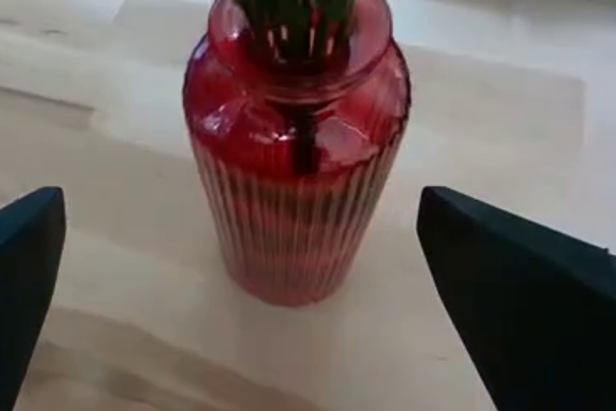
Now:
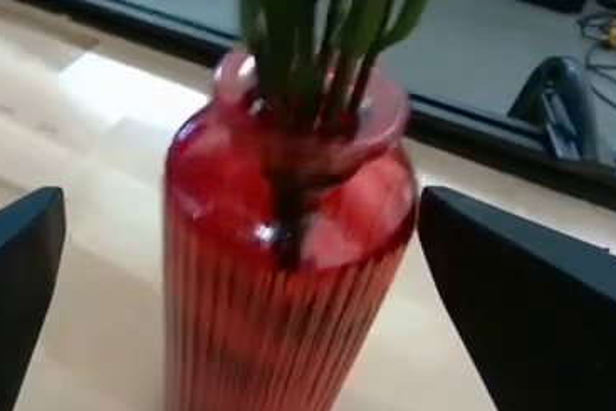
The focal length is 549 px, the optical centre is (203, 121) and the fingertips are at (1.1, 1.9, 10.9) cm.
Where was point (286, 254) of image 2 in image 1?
[301, 164]
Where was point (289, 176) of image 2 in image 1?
[292, 107]
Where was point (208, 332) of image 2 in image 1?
[249, 221]
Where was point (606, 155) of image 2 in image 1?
out of view
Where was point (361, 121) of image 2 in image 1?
[351, 48]
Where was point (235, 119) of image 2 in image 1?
[235, 66]
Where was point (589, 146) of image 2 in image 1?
out of view
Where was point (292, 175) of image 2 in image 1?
[295, 106]
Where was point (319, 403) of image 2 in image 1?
[349, 247]
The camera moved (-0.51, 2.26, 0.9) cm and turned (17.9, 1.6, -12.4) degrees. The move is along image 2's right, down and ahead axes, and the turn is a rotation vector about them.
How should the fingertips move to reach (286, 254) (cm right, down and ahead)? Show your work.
Same point in image 1: (301, 164)
Lens distortion: small
With the camera's turn undone = (301, 164) rotated by (-17.9, -1.6, 12.4) degrees = (261, 366)
Parallax in y = 366 − 254 = 112 px
Pixels from centre = 366 − 121 = 245 px
Depth = (focal length × move down − pixels from centre × move ahead) ÷ parallax = (549 × 2.26 − 245 × 0.9) ÷ 112 = (1240.74 − 220.5) ÷ 112 = 1020.24 ÷ 112 = 9.1 cm
Right of the camera = (x − centre x) × depth ÷ focal length = (286 − 203) × 9.1 ÷ 549 = 1.4 cm
Down from the camera = (y − centre y) × depth ÷ focal length = (254 − 121) × 9.1 ÷ 549 = 2.2 cm
From the fingertips = (right, down, depth) − fingertips = (1.4, 2.2, 9.1) − (1.1, 1.9, 10.9) = (0.3, 0.3, -1.8) cm
Between the fingers? yes
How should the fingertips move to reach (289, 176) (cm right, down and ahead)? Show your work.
Same point in image 1: (292, 107)
Lens distortion: small
With the camera's turn undone = (292, 107) rotated by (-17.9, -1.6, 12.4) degrees = (262, 300)
Parallax in y = 300 − 176 = 124 px
Pixels from centre = 300 − 121 = 179 px
Depth = (focal length × move down − pixels from centre × move ahead) ÷ parallax = (549 × 2.26 − 179 × 0.9) ÷ 124 = (1240.74 − 161.1) ÷ 124 = 1079.64 ÷ 124 = 8.7 cm
Right of the camera = (x − centre x) × depth ÷ focal length = (289 − 203) × 8.7 ÷ 549 = 1.4 cm
Down from the camera = (y − centre y) × depth ÷ focal length = (176 − 121) × 8.7 ÷ 549 = 0.9 cm
From the fingertips = (right, down, depth) − fingertips = (1.4, 0.9, 8.7) − (1.1, 1.9, 10.9) = (0.3, -1.0, -2.2) cm
Between the fingers? maybe
